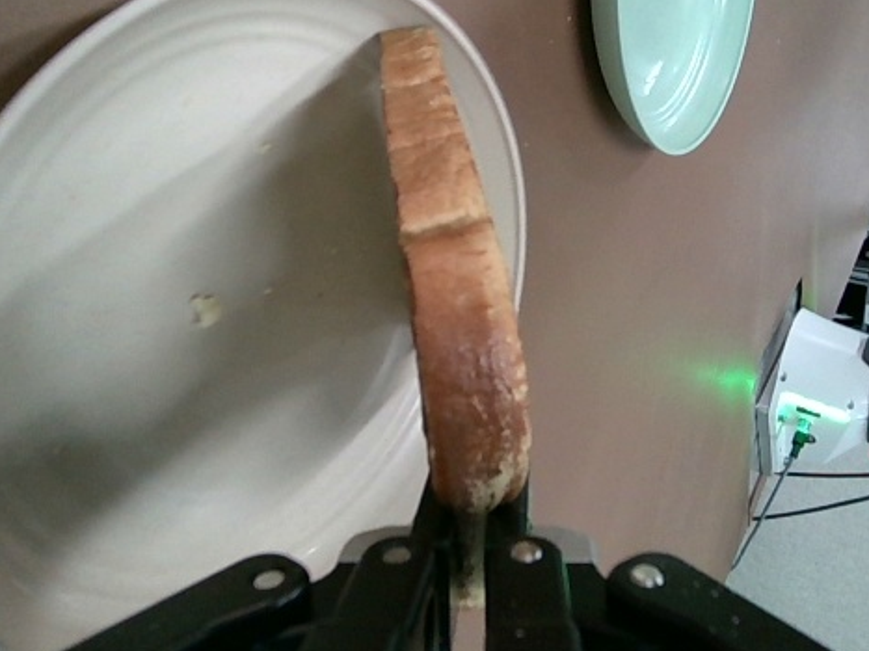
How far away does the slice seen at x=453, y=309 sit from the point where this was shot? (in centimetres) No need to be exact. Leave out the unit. 12
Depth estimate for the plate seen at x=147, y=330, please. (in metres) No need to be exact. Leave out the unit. 0.18
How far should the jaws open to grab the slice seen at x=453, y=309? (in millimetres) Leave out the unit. 16
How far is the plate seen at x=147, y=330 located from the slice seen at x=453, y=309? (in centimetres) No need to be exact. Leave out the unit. 10
